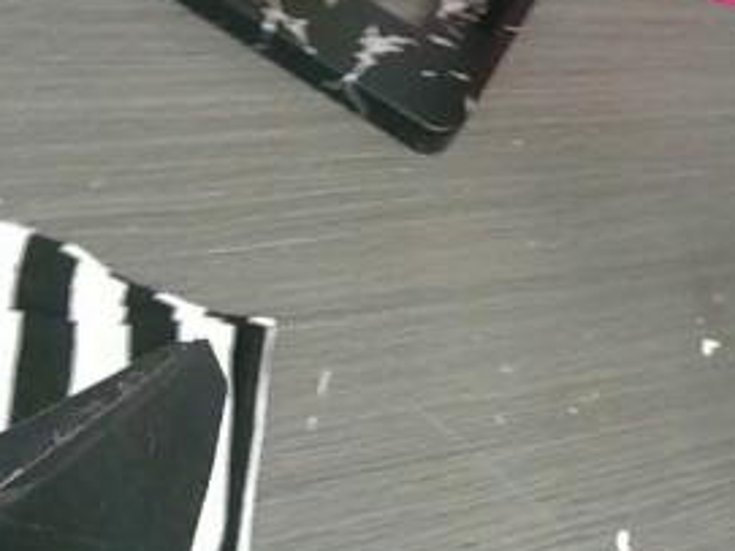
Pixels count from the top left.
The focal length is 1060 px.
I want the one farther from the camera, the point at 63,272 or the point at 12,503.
The point at 63,272, it's more distant.
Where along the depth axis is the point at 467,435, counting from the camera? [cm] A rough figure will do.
The depth is 43 centimeters.
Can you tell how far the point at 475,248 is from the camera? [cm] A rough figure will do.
Approximately 46 centimeters.
